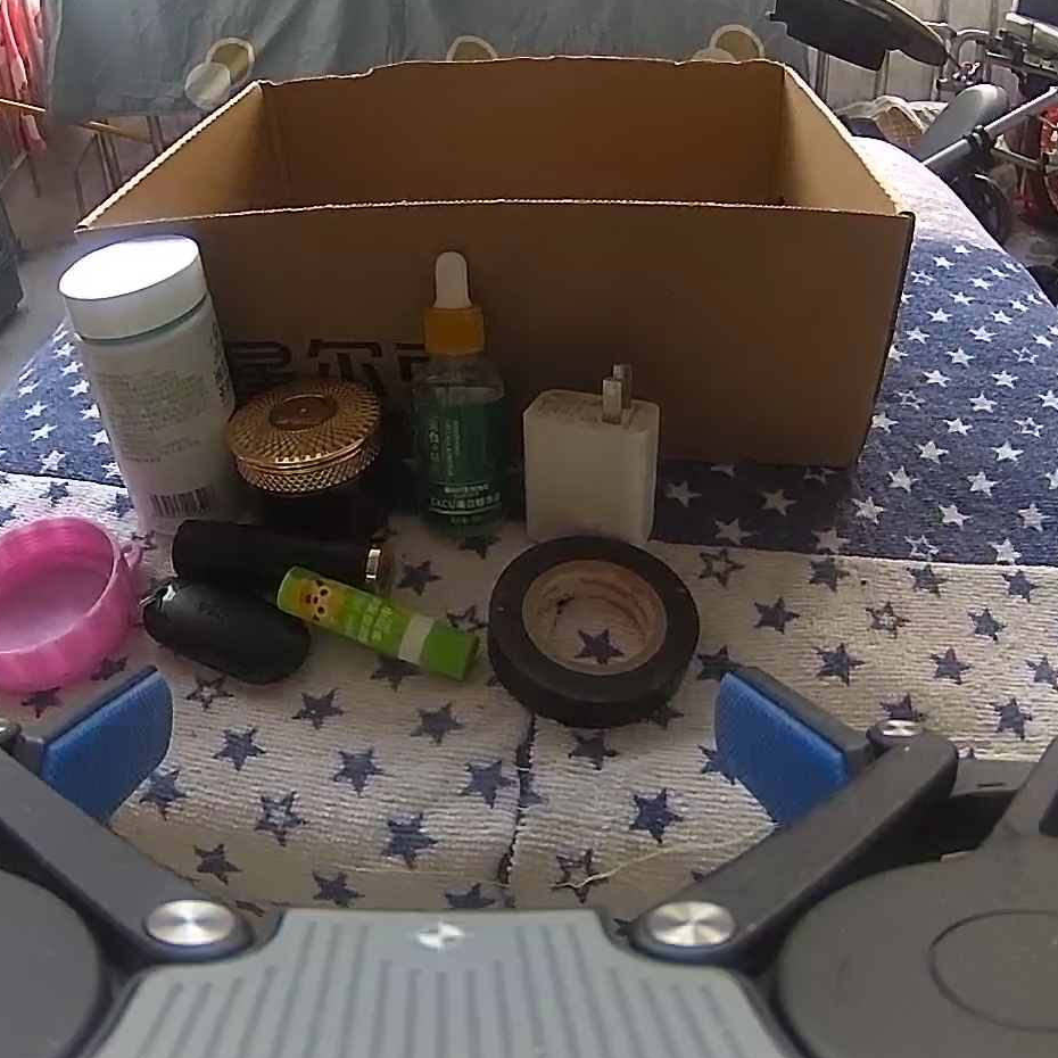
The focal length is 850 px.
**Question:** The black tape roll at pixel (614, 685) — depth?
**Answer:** about 0.248 m

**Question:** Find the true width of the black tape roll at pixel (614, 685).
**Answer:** about 0.068 m

